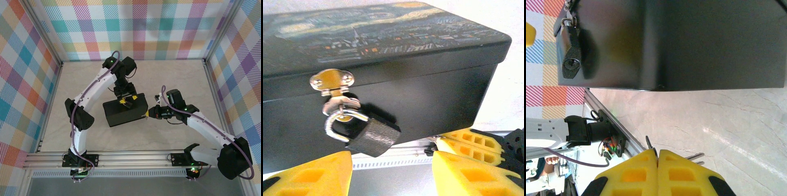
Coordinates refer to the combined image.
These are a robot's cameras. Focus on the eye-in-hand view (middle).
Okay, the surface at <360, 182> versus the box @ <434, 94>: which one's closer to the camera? The nearer one is the box @ <434, 94>.
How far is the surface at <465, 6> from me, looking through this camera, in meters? The depth is 0.259 m.
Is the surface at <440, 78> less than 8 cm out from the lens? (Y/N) N
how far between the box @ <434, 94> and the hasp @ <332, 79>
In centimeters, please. Straight line: 7.0 cm.
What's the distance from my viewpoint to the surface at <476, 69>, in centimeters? Looks like 11.2 cm.
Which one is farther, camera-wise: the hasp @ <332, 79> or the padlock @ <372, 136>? The padlock is further away.
